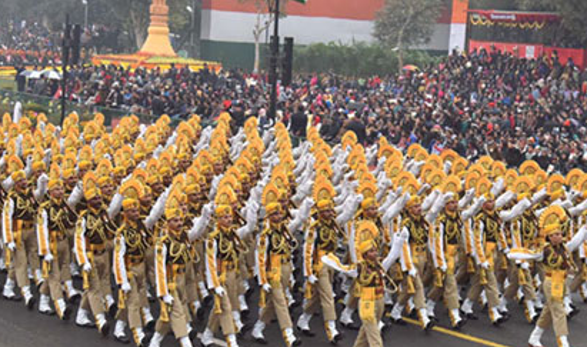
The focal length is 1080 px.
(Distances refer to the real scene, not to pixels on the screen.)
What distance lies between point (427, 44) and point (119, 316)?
193ft

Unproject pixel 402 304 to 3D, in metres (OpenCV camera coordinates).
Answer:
(1.60, 1.94, 16.00)

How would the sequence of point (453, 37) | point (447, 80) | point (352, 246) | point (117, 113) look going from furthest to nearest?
point (453, 37) > point (447, 80) > point (117, 113) > point (352, 246)

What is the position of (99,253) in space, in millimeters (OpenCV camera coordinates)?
(-2649, 1091, 14687)

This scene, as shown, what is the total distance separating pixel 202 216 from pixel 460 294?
18.1 ft

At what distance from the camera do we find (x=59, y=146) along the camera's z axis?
2125 centimetres

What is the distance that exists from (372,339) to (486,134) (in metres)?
16.5

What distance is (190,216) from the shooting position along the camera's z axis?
14933mm

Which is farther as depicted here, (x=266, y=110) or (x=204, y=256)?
(x=266, y=110)

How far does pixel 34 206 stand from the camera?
15920 millimetres

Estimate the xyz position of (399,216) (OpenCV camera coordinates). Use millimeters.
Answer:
(1599, 648, 16398)

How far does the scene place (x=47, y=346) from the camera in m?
14.1

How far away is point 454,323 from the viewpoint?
621 inches

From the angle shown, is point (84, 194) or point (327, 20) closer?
point (84, 194)

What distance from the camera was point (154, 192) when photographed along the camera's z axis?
1649cm

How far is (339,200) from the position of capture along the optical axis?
17.1 m

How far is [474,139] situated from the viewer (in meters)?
27.6

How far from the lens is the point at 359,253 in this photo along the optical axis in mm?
13200

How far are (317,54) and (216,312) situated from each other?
171 feet

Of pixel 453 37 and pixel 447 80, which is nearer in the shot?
pixel 447 80

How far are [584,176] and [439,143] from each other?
33.1ft

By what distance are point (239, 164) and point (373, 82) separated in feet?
104

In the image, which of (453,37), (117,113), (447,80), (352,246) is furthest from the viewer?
(453,37)
